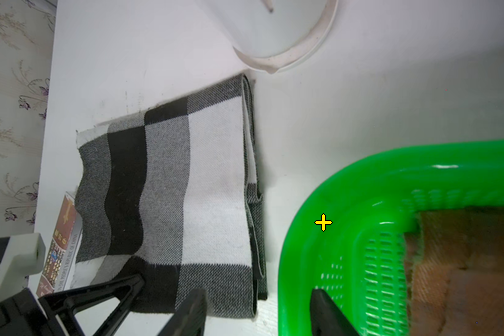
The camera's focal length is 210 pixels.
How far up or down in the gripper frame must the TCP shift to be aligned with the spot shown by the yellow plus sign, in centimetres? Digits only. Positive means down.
-1.3

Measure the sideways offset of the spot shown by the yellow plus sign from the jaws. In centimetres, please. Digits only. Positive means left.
-4.1

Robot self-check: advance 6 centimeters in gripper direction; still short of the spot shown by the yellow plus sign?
No.

